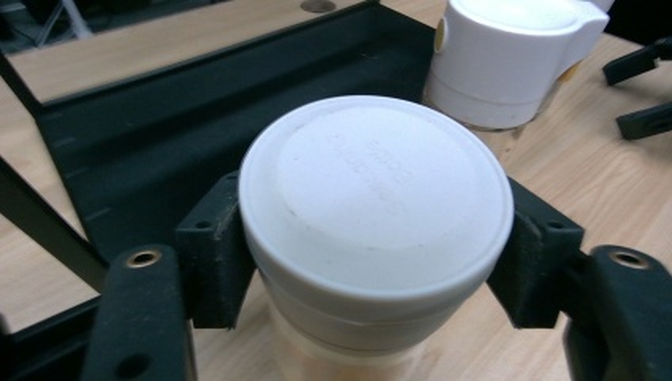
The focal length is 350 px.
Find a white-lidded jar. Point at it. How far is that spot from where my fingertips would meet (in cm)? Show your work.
Where the fingertips would meet: pixel (366, 196), depth ≈ 11.2 cm
White-lidded jar: pixel (376, 202), depth ≈ 7.3 cm
Ahead = object depth − fingertip depth = 7.3 − 11.2 = -3.9 cm
Right of the fingertips ≈ -0.1 cm
Down from the fingertips ≈ 0.1 cm
Distance = √(ahead² + right² + down²) = √((-3.9)² + (-0.1)² + 0.1²) = 3.9 cm
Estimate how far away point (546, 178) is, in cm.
26.8
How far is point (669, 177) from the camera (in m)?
0.274
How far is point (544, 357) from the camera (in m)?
0.180
